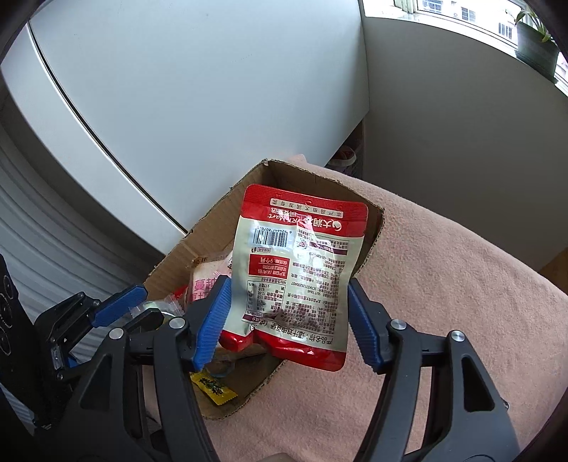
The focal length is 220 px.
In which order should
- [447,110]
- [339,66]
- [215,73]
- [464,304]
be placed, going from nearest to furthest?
[464,304]
[215,73]
[339,66]
[447,110]

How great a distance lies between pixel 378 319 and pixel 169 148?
23.7 cm

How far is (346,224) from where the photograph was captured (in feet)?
0.396

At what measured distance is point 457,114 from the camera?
1.287 ft

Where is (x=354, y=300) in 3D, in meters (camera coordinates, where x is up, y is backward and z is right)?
(-0.035, -0.094, 0.032)

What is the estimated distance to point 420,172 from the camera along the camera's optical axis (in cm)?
63.2

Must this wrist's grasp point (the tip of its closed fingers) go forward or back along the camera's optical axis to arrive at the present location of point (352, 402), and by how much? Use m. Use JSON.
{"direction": "forward", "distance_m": 0.021}

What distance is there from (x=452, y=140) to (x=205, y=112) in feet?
2.085

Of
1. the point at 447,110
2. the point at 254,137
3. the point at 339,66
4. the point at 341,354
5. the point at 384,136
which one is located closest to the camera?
the point at 341,354

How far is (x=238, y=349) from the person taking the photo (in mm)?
100

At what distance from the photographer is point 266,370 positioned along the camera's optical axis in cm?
18.5

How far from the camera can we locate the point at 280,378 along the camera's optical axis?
181mm

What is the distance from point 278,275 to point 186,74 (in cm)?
21.9

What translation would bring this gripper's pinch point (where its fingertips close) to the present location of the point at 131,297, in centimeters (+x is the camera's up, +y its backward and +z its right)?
(-2.0, -0.4, -12.2)

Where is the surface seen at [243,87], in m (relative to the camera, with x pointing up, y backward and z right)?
(0.176, -0.239, -0.053)

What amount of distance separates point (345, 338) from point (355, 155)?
640 mm

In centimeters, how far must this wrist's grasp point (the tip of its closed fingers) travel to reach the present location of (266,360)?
12.0

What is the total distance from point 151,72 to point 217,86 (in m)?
0.086

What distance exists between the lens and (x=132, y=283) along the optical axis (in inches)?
13.65

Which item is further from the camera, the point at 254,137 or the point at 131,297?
the point at 254,137

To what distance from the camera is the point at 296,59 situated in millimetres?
280

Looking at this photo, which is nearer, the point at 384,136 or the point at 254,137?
the point at 254,137

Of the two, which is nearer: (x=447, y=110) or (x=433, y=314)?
(x=433, y=314)

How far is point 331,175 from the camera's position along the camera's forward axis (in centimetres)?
30.4

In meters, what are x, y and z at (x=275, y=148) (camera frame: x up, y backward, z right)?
(0.124, -0.342, -0.016)

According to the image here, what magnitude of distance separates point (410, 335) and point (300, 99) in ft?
1.225

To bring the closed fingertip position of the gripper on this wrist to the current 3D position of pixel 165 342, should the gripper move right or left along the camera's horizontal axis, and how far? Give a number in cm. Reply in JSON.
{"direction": "left", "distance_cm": 4.3}
